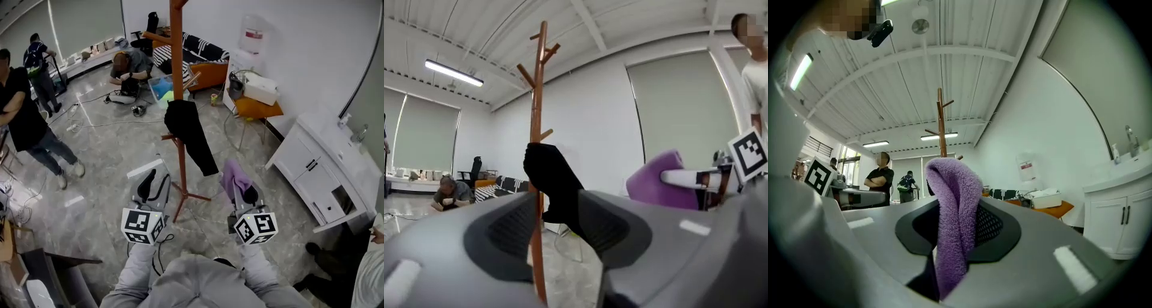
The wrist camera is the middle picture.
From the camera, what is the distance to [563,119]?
2.040 metres

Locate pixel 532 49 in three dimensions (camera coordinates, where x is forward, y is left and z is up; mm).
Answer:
(1447, 689, 1709)

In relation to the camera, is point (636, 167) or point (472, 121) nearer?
point (636, 167)

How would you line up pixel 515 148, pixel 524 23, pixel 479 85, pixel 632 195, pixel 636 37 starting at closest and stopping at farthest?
pixel 632 195 → pixel 524 23 → pixel 636 37 → pixel 479 85 → pixel 515 148

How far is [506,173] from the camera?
272.2 centimetres

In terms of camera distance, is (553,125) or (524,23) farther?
(553,125)

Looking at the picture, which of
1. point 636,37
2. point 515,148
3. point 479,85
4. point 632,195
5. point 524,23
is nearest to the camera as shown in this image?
point 632,195

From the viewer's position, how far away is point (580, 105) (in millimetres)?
1899

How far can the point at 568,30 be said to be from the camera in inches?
46.29

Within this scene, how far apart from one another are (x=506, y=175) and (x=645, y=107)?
10.332 feet

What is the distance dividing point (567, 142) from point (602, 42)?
1629mm

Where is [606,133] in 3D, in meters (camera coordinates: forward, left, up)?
(1.721, -0.442, 0.287)

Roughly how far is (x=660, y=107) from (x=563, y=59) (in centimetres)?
177.0

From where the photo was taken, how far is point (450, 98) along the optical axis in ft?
6.796

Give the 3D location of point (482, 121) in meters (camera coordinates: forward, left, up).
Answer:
(3.016, 2.890, 0.939)

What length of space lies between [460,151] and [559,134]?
2.965 m

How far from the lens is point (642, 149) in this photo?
1521 millimetres

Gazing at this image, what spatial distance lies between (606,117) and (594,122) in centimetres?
19.4

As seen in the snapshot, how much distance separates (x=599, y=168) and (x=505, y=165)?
231.7cm

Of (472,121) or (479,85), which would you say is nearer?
(479,85)

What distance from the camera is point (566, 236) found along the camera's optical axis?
5.204 ft

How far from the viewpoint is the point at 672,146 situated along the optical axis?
1420 millimetres

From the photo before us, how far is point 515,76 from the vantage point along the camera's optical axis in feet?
6.621
